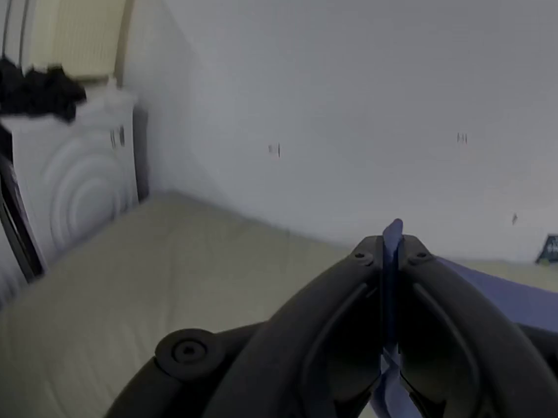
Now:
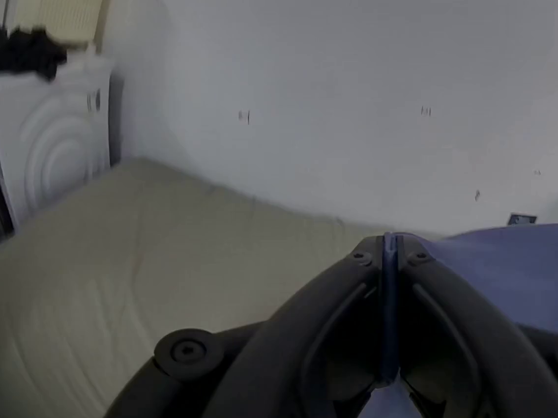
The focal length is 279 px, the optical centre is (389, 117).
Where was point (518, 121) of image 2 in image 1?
[553, 142]
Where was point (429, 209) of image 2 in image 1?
[466, 235]
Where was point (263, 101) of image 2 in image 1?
[294, 135]
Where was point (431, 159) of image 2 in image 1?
[467, 187]
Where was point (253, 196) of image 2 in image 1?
[287, 228]
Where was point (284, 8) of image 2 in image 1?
[311, 39]
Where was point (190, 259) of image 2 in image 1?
[226, 295]
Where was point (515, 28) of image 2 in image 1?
[546, 46]
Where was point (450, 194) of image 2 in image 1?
[487, 220]
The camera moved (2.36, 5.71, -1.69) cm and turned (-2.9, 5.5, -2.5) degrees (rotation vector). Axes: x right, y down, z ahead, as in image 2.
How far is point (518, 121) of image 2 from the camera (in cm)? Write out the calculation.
In image 1: (553, 142)
Lens distortion: too large to triangulate
Estimated depth ≈ 105.8 cm
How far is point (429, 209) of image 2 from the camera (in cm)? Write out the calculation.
In image 1: (466, 235)
Lens distortion: too large to triangulate
Estimated depth ≈ 106.1 cm
